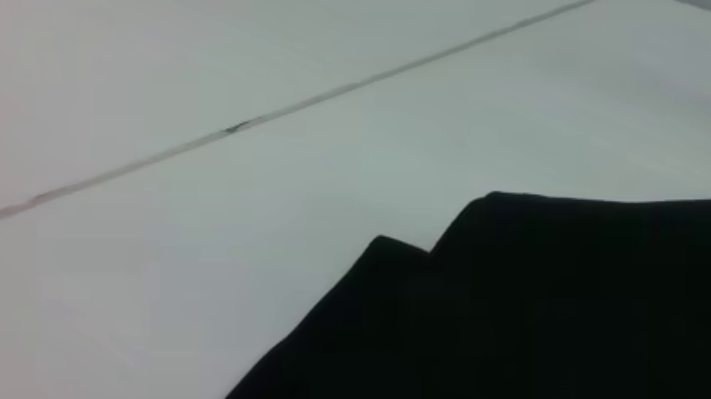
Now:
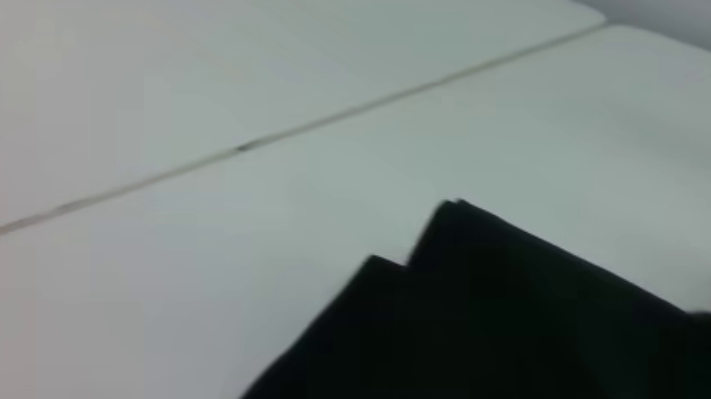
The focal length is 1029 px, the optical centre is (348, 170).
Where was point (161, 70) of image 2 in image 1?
[154, 52]
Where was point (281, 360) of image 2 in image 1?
[283, 341]
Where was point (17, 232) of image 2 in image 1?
[4, 220]
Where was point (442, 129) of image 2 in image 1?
[448, 100]
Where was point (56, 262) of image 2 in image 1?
[45, 250]
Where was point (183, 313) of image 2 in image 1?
[179, 297]
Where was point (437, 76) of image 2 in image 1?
[441, 49]
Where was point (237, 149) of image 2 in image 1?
[234, 128]
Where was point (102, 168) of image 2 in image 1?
[93, 152]
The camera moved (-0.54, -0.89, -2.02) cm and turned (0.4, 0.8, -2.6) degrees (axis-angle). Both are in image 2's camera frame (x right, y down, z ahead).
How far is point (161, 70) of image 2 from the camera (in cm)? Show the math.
Match in image 1: (154, 52)
Lens distortion: small
Without the rotation = (154, 52) rotated by (-0.4, -0.8, 2.6) degrees = (145, 50)
Disparity in y = 50 - 70 = -20 px
Pixels from centre = 50 - 170 = -120 px
Depth = (focal length × move down - pixels from centre × move ahead) / disparity = (1029 × (-0.89) - (-120) × (-2.02)) / (-20) = (-915.81 - 242.4) / (-20) = -1158.21 / (-20) = 57.9 cm
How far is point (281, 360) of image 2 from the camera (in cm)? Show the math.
Match in image 1: (283, 341)
Lens distortion: small
Without the rotation = (283, 341) rotated by (-0.4, -0.8, 2.6) degrees = (261, 345)
Disparity in x = 261 - 281 = -20 px
Pixels from centre = 261 - 348 = -87 px
Depth = (focal length × move right - pixels from centre × move ahead) / disparity = (1029 × (-0.54) - (-87) × (-2.02)) / (-20) = (-555.66 - 175.74) / (-20) = -731.4 / (-20) = 36.6 cm
